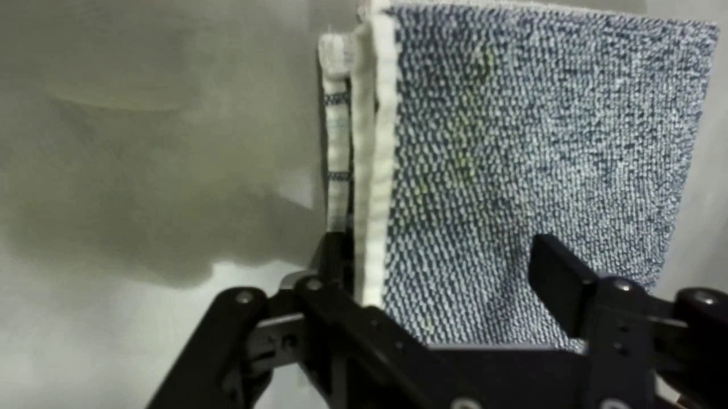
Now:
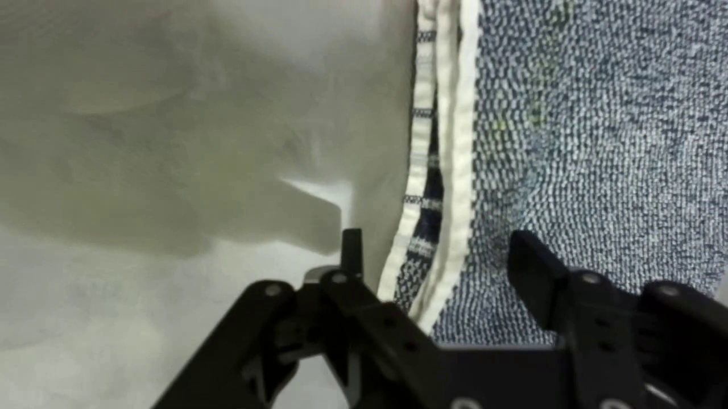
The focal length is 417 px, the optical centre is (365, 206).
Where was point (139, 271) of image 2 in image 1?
[45, 297]
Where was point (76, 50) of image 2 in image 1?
[79, 28]
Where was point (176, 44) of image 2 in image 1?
[191, 58]
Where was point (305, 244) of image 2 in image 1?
hidden
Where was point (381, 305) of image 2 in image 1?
on the gripper
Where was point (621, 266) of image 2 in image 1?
hidden
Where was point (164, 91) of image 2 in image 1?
[161, 100]
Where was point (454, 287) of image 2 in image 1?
hidden
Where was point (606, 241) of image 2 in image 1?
hidden
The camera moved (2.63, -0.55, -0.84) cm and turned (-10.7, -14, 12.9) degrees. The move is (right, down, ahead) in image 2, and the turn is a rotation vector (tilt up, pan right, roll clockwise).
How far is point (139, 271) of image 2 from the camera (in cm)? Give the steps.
In image 1: (45, 297)
Lens distortion: small
Without the rotation = (45, 297) rotated by (10.7, 14, -12.9) degrees = (205, 259)
Disparity in x = 205 − 139 = 66 px
Pixels from centre = 205 − 365 = -160 px
Depth = (focal length × move right − pixels from centre × move ahead) / disparity = (417 × 2.63 − (-160) × (-0.84)) / 66 = (1096.71 − 134.4) / 66 = 962.31 / 66 = 14.6 cm
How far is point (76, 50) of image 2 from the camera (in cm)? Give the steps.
In image 1: (79, 28)
Lens distortion: small
Without the rotation = (79, 28) rotated by (10.7, 14, -12.9) degrees = (156, 17)
Disparity in x = 156 − 76 = 80 px
Pixels from centre = 156 − 365 = -209 px
Depth = (focal length × move right − pixels from centre × move ahead) / disparity = (417 × 2.63 − (-209) × (-0.84)) / 80 = (1096.71 − 175.56) / 80 = 921.15 / 80 = 11.5 cm
